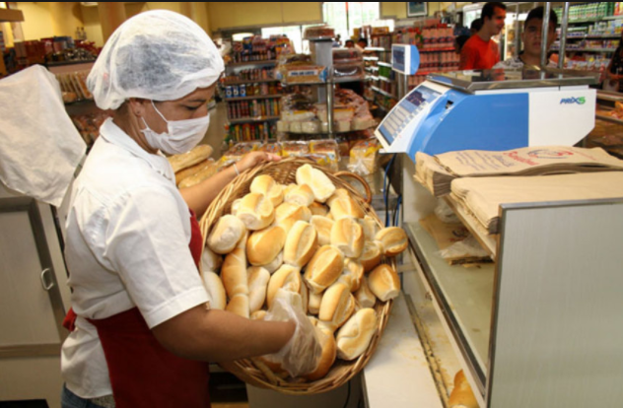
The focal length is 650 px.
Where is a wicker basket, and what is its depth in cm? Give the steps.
Position in the image: (253, 365)
Endpoints: (273, 164), (314, 392)
Size in pixels = sqrt((314 - 273)**2 + (392 - 164)**2) = 232 px
Real size ~ 55.2 cm
Distance = focal length * real size / size in pixels = 650 * 55.2 / 232 = 154.7 cm
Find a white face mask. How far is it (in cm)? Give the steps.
Position in the image: (176, 134)
Endpoints: (145, 138), (207, 129)
Size in pixels = sqrt((207 - 145)**2 + (138 - 129)**2) = 63 px
Real size ~ 12.8 cm
Distance = focal length * real size / size in pixels = 650 * 12.8 / 63 = 132.1 cm
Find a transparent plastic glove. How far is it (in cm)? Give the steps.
Position in the image: (301, 339)
Endpoints: (283, 289), (304, 374)
Size in pixels = sqrt((304 - 283)**2 + (374 - 289)**2) = 88 px
Real size ~ 19.5 cm
Distance = focal length * real size / size in pixels = 650 * 19.5 / 88 = 144.0 cm
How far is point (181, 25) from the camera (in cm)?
129.2
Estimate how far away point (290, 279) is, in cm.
162.2
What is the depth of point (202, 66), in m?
1.303
